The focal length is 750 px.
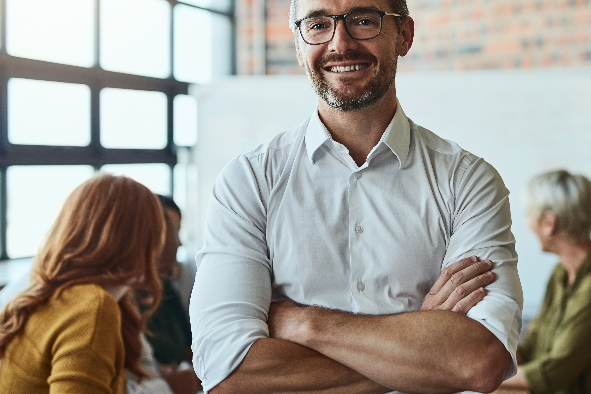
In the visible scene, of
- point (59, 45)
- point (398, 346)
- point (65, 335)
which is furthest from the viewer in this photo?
point (59, 45)

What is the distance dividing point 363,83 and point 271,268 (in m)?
0.44

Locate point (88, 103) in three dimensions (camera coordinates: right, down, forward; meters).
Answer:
(-1.13, -0.51, 4.15)

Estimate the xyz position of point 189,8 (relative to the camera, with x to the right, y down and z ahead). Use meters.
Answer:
(-0.67, -1.19, 4.73)

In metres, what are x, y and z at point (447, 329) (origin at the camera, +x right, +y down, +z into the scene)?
(0.29, 0.25, 1.42)

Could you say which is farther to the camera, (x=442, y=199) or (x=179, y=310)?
(x=179, y=310)

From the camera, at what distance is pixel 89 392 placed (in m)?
1.77

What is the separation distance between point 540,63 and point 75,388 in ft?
10.8

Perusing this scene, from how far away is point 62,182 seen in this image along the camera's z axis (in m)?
4.06

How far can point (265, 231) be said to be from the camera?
1.59 m

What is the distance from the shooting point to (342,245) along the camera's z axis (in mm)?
1562

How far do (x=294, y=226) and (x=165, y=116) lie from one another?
3183mm

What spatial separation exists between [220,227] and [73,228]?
0.60m

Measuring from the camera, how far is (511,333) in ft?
4.70

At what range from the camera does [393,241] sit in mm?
1543

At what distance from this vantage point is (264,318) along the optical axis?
1506mm

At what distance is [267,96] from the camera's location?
4083 mm

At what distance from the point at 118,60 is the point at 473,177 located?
10.3 ft

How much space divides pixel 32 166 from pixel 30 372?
2.26m

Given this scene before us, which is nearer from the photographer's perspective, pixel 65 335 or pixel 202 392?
pixel 65 335

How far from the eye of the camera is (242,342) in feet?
4.73

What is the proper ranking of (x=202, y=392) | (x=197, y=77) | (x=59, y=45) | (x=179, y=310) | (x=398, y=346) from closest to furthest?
(x=398, y=346) < (x=202, y=392) < (x=179, y=310) < (x=59, y=45) < (x=197, y=77)

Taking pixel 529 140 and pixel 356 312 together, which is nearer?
pixel 356 312
